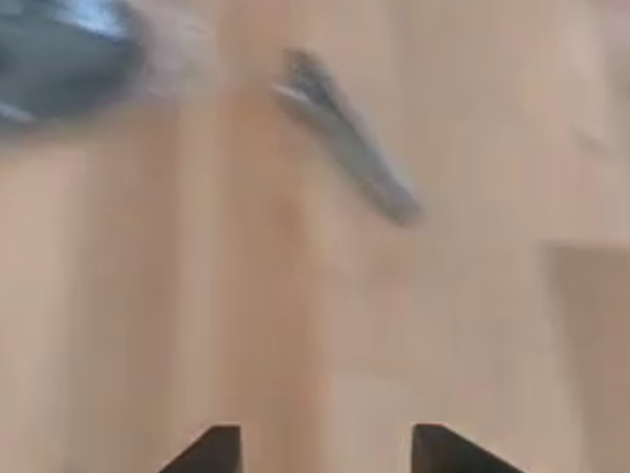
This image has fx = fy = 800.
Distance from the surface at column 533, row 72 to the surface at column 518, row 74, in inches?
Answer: 0.3 in
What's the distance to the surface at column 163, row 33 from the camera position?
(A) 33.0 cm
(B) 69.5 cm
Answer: (A)
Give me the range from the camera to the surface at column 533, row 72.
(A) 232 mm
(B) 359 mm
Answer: (B)
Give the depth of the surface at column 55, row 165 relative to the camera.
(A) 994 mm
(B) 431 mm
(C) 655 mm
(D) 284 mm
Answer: (D)
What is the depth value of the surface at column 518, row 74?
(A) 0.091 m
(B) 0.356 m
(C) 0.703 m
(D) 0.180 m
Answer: (B)
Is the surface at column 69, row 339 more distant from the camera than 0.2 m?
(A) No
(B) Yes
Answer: (B)
